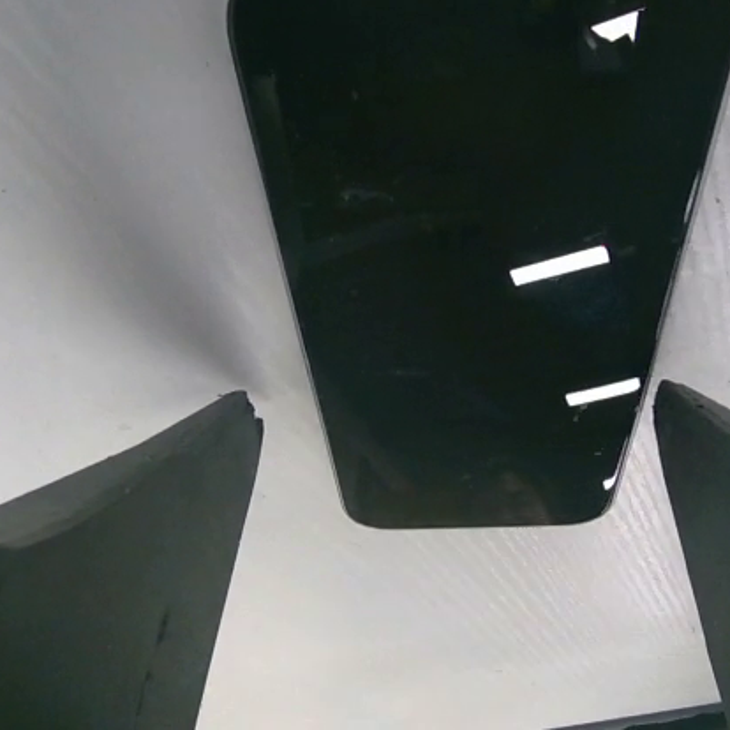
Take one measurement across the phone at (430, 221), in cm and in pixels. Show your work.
Physical span ≈ 7.1 cm
Endpoints: (276, 227), (690, 212)
Span in pixels = sqrt((690 - 276)^2 + (227 - 212)^2) = 414 px
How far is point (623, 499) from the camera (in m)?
0.196
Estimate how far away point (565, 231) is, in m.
0.121
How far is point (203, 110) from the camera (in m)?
0.113
